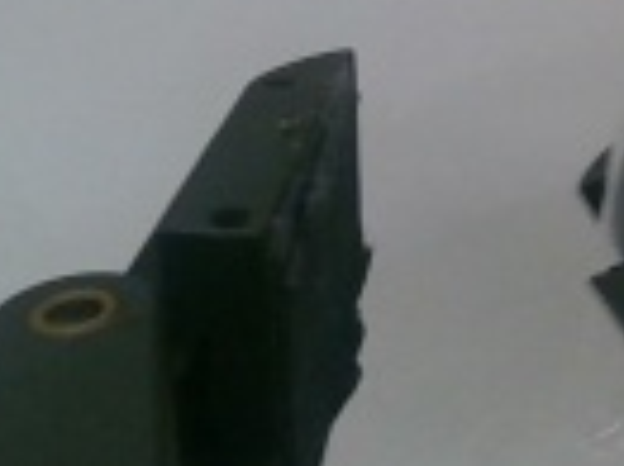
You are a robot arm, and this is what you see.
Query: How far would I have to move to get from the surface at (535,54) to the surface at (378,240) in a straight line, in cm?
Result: 8.2 cm
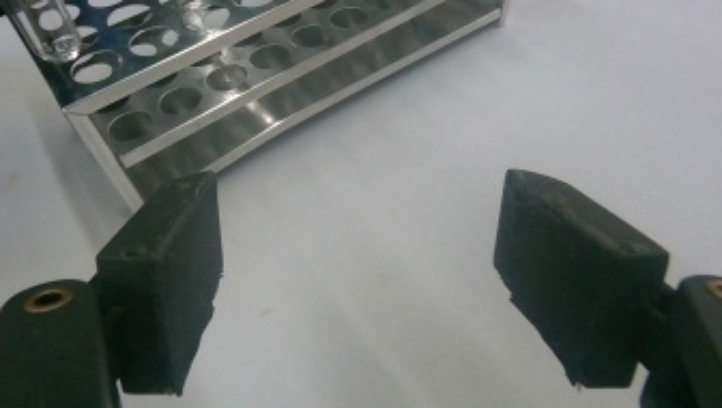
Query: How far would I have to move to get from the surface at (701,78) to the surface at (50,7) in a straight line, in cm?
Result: 30.3 cm
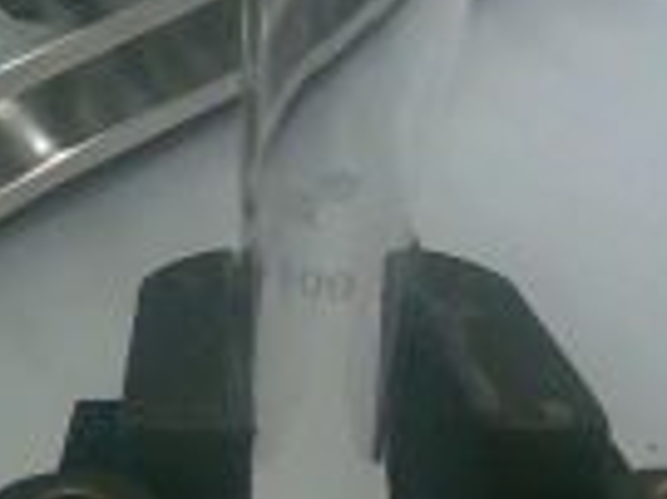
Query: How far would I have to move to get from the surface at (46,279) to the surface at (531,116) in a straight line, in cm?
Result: 11.4 cm
